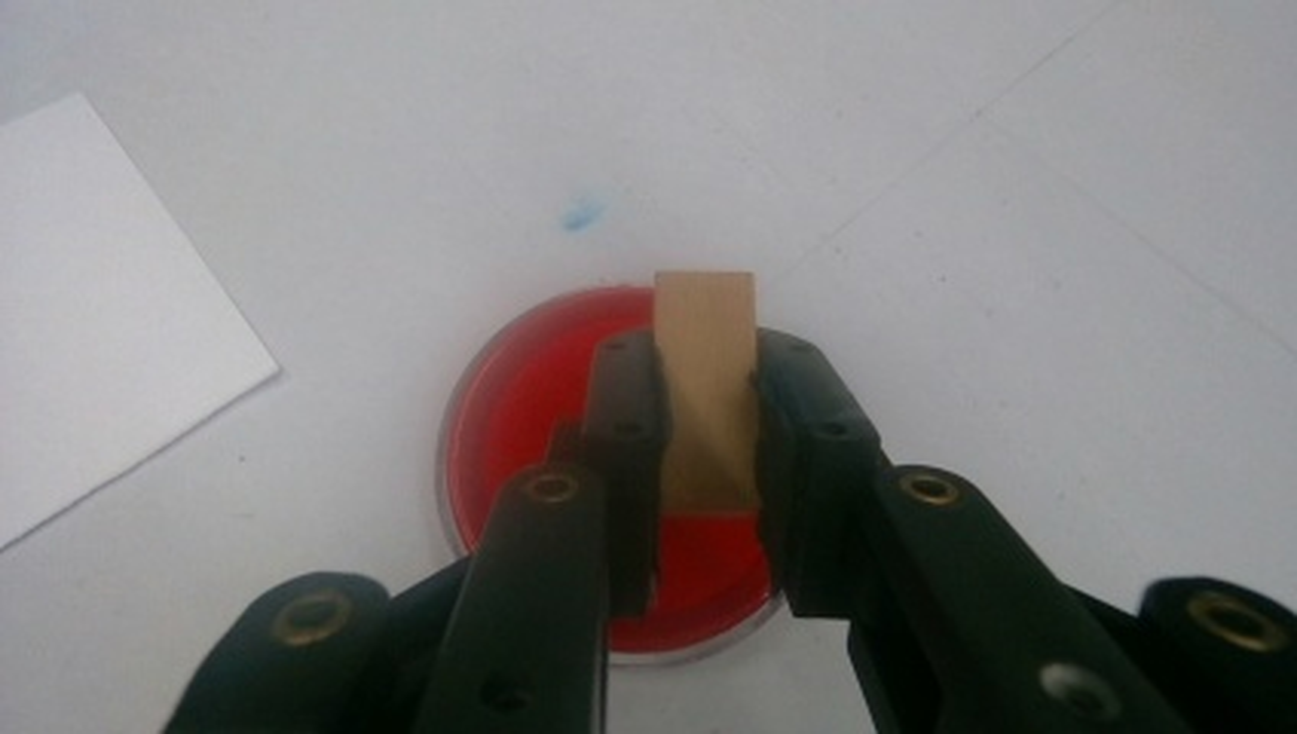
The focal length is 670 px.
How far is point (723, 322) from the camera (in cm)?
9.8
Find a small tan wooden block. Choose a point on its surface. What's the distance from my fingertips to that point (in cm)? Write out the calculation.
Where the fingertips would meet: pixel (699, 405), depth ≈ 11.2 cm
Small tan wooden block: pixel (705, 301), depth ≈ 9.9 cm
Forward = object depth - fingertip depth = 9.9 - 11.2 = -1.3 cm
Right of the fingertips ≈ 0.0 cm
Down from the fingertips ≈ -1.6 cm
Total distance = √(forward² + right² + down²) = √((-1.3)² + 0.0² + (-1.6)²) = 2.1 cm
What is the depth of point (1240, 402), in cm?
16.8
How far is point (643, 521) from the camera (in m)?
0.077
